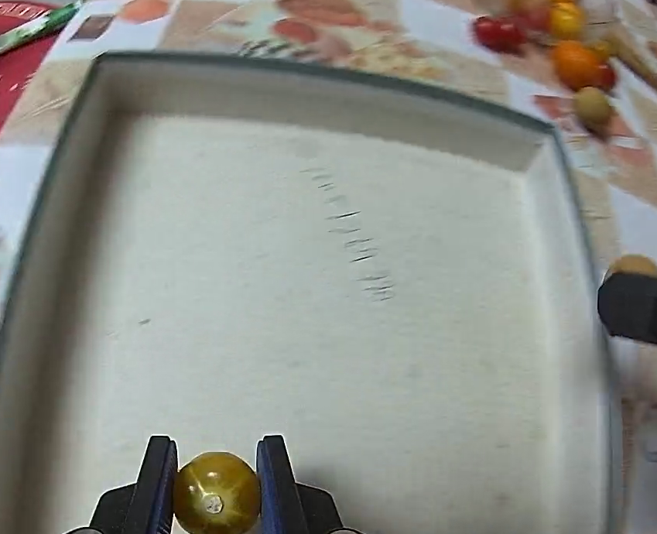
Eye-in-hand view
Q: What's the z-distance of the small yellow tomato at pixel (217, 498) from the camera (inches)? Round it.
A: Approx. 4 inches
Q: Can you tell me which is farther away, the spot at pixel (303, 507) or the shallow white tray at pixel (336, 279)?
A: The shallow white tray at pixel (336, 279)
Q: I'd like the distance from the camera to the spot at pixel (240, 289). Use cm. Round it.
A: Approx. 17 centimeters
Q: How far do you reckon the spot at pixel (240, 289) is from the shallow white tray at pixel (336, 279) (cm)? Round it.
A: Approx. 4 centimeters
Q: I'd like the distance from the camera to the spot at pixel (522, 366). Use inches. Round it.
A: Approx. 7 inches
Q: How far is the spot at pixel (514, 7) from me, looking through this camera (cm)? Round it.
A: Approx. 28 centimeters
